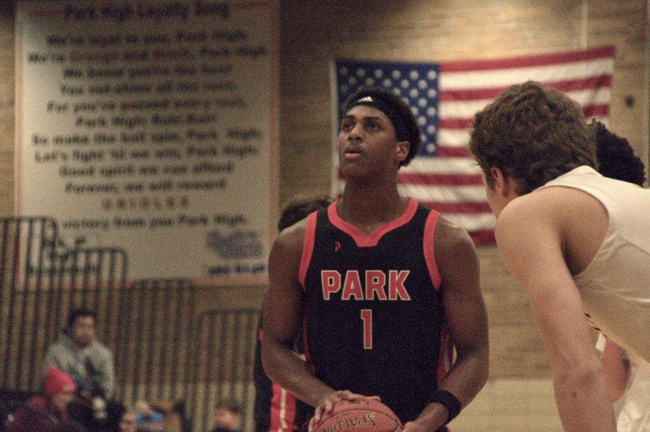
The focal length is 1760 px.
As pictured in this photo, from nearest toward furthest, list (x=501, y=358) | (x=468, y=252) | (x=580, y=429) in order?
(x=580, y=429), (x=468, y=252), (x=501, y=358)

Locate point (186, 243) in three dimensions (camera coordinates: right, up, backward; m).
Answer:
(-1.52, -0.30, -19.21)

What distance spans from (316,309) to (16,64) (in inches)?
574

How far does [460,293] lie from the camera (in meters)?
5.96

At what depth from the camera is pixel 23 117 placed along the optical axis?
19893 mm

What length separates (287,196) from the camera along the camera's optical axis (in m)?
19.0

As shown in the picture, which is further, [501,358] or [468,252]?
[501,358]

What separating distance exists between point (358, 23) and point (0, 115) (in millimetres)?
4284

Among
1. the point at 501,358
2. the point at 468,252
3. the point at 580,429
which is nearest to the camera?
the point at 580,429

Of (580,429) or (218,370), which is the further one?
(218,370)

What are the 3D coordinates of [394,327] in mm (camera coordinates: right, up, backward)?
(234, -376, -5913)

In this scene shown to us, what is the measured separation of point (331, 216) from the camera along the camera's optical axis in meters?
6.29

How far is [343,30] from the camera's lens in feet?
62.7

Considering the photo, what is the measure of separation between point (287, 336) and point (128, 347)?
13.4 metres

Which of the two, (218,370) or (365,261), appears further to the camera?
(218,370)

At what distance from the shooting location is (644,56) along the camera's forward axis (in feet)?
58.9

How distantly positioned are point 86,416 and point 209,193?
475 cm

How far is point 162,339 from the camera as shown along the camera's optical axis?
1928 cm

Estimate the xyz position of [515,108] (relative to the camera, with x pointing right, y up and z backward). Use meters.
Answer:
(0.48, 0.27, -4.49)

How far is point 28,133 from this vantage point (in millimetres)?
19849

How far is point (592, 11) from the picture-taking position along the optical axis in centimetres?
1824

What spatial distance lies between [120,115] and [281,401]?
1275 cm

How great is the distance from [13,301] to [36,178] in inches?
75.0
